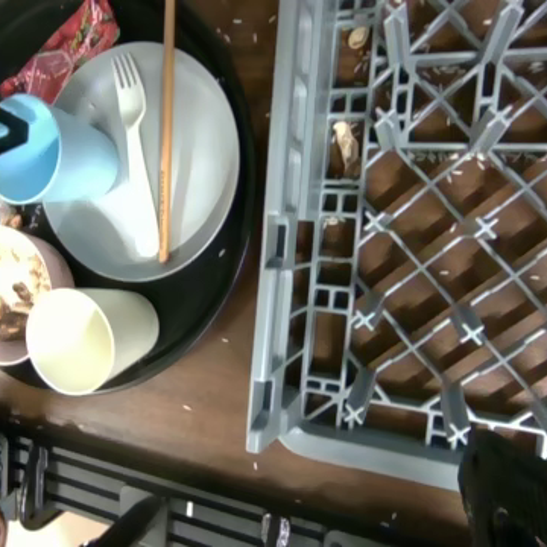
Prompt: I'm aiming for the white fork located at (131,91): left or right from here?
Response: left

Prompt: How far are the pincers' tips from the white cup located at (93,325)?
Response: 289 millimeters

Prompt: For alignment with the white fork located at (131,91), how much vertical motion in the tool frame does the gripper need?
Response: up by 38 millimeters

